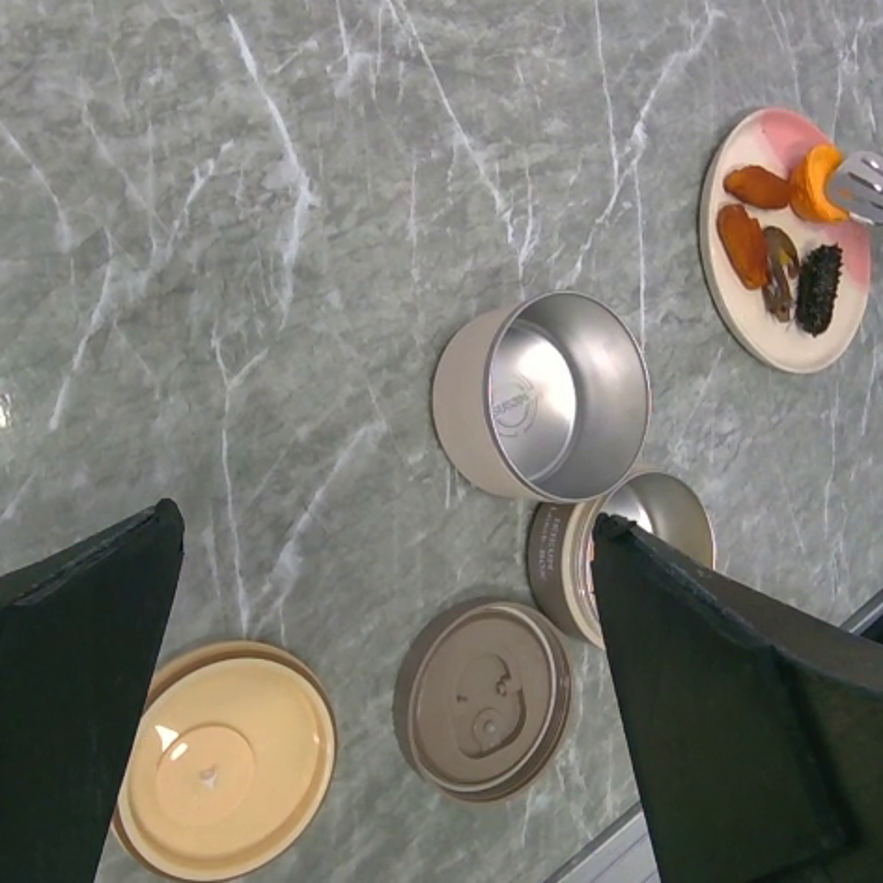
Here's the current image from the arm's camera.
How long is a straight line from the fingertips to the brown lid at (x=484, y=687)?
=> 31.6 cm
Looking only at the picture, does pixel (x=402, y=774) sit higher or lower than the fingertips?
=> lower
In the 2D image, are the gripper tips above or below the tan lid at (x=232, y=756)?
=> above
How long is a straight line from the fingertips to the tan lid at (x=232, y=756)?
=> 25.9 cm
